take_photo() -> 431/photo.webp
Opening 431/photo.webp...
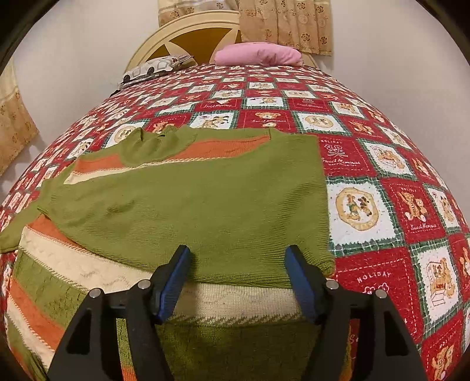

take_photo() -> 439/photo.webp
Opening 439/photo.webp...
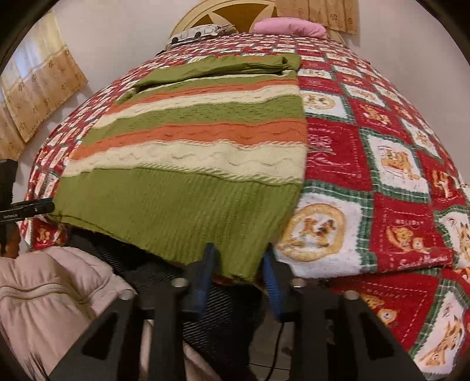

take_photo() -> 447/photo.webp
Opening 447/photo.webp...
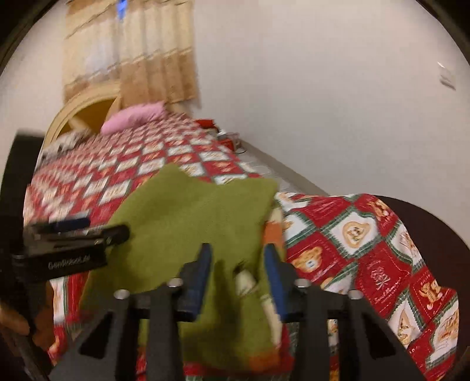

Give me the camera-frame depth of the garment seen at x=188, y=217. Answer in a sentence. Measured from the camera, the garment seen at x=188, y=217 is 20.4 cm away.
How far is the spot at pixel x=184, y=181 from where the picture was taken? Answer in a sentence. In camera coordinates, the spot at pixel x=184, y=181 has a depth of 27.0 cm.
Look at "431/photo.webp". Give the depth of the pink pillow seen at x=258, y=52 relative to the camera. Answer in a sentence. The depth of the pink pillow seen at x=258, y=52 is 75.4 cm.
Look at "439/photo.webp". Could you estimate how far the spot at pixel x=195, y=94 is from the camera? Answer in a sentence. From the lens, the spot at pixel x=195, y=94 is about 25.8 cm away.
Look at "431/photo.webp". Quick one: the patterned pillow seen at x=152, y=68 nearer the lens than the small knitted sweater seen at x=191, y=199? No.
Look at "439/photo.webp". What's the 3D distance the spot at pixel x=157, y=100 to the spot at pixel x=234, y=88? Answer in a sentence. A string stretched from the spot at pixel x=157, y=100 to the spot at pixel x=234, y=88 would measure 14.8 cm.
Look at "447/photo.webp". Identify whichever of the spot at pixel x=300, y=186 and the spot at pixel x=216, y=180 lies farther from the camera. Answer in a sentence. Of the spot at pixel x=300, y=186 and the spot at pixel x=216, y=180, the more remote from the camera is the spot at pixel x=300, y=186.
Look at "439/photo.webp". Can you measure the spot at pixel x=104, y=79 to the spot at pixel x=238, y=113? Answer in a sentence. The vector from the spot at pixel x=104, y=79 to the spot at pixel x=238, y=113 has a length of 214.1 cm.
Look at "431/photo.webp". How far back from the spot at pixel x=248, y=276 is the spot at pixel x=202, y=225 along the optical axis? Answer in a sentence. From the viewpoint, the spot at pixel x=202, y=225 is farther than the spot at pixel x=248, y=276 by approximately 2.7 cm.
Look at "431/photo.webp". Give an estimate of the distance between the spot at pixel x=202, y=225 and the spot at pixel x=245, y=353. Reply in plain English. Straight-line distance, the spot at pixel x=202, y=225 to the spot at pixel x=245, y=353: 9.3 cm.
